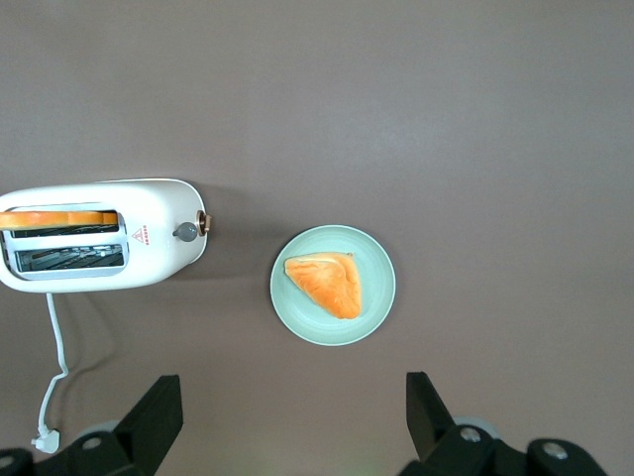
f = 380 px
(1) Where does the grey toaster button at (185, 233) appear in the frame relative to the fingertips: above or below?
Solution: In the frame, the grey toaster button at (185, 233) is above the fingertips.
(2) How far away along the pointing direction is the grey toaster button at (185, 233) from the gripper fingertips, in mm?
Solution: 315 millimetres more.
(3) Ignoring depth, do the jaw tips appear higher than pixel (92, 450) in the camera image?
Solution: Yes.
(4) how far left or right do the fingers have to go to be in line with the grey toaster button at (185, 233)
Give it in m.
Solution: Approximately 0.157 metres to the left.
